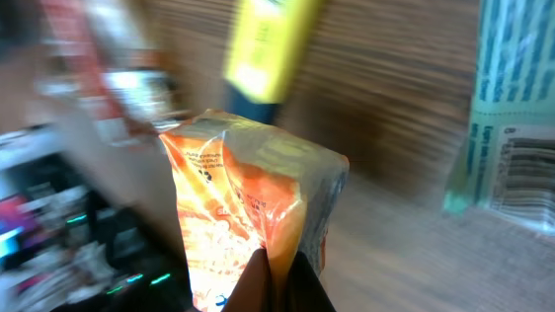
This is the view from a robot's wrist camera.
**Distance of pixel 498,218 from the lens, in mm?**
101 mm

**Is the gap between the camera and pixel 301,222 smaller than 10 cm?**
yes

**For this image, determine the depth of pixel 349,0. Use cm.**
10.2 cm

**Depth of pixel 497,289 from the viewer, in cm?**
11.3 cm

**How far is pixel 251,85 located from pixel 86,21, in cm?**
11.9 cm

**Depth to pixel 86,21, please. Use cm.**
18.1 cm

